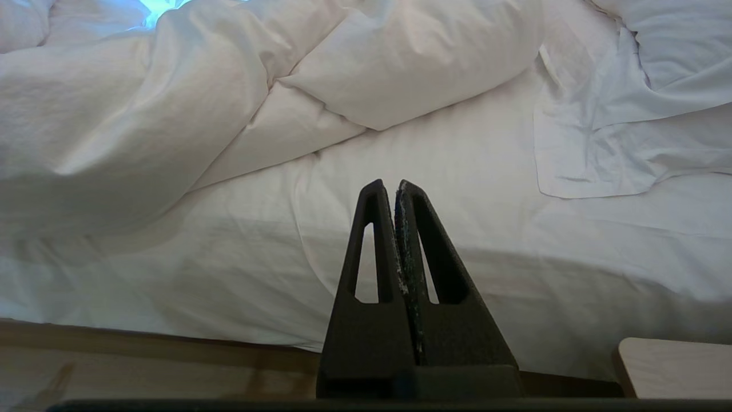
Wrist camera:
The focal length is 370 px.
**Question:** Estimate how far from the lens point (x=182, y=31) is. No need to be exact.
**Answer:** 41 cm

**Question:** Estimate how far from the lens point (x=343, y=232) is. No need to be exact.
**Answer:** 42 cm

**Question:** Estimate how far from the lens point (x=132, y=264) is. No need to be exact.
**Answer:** 48 cm

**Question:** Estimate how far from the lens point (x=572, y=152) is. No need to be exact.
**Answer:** 46 cm

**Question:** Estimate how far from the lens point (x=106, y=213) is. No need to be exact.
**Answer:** 39 cm

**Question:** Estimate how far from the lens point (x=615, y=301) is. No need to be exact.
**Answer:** 40 cm

